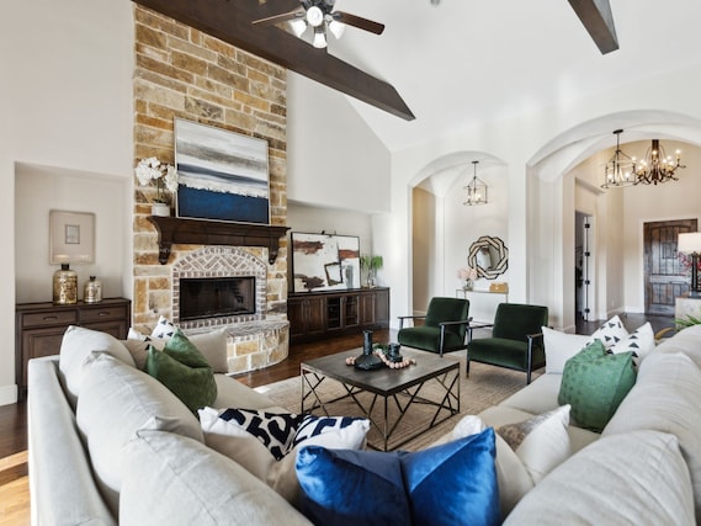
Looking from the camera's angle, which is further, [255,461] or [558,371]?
[558,371]

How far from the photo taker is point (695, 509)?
2.87ft

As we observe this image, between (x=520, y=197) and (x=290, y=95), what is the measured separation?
3597mm

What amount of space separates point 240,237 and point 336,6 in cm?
306

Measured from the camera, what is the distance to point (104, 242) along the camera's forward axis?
443 cm

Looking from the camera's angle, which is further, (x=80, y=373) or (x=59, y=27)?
(x=59, y=27)

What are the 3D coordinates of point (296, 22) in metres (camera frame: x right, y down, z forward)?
(-0.47, -2.09, 3.37)

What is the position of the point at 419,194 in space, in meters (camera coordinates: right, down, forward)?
(1.45, -1.43, 7.93)

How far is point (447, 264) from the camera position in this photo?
25.0 feet

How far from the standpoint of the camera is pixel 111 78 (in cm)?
408

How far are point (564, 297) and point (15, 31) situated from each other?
24.8 feet

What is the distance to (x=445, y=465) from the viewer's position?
848 millimetres

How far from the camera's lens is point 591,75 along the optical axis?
4299mm

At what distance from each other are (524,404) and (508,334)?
6.38ft

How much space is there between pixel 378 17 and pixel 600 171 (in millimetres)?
5510

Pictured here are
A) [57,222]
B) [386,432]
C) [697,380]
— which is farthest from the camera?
[57,222]

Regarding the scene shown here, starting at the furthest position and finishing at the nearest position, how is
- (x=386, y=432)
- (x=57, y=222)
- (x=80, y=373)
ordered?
1. (x=57, y=222)
2. (x=386, y=432)
3. (x=80, y=373)

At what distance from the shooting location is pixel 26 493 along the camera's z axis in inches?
87.2

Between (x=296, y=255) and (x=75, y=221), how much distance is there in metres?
2.84

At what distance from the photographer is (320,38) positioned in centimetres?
347

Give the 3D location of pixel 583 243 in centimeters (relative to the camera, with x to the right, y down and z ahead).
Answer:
(485, -41, 779)

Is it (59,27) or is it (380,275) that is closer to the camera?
(59,27)

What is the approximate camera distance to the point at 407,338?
4.49m
